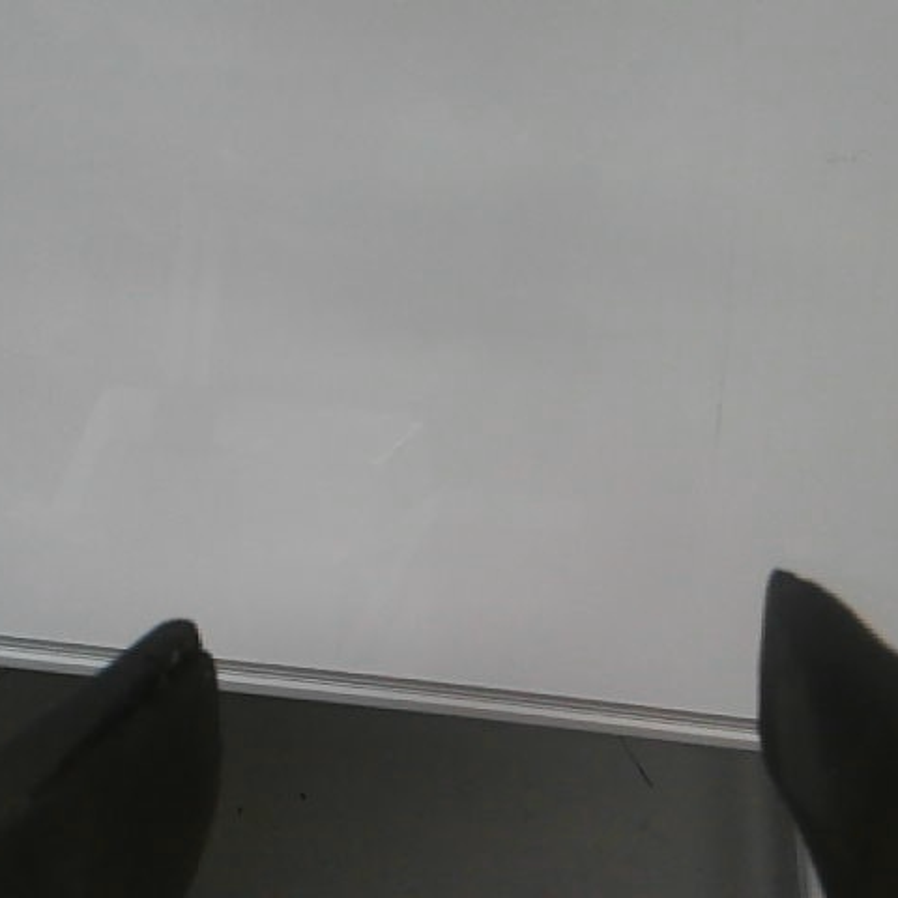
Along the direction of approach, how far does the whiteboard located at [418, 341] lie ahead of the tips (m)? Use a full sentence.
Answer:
Along the gripper's pointing direction, the whiteboard located at [418, 341] lies ahead of the fingertips by 0.222 metres.
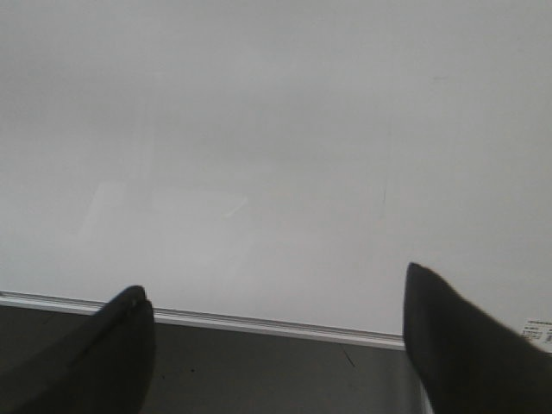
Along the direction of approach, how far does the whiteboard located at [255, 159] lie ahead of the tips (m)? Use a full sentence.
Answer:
Along the gripper's pointing direction, the whiteboard located at [255, 159] lies ahead of the fingertips by 0.221 metres.
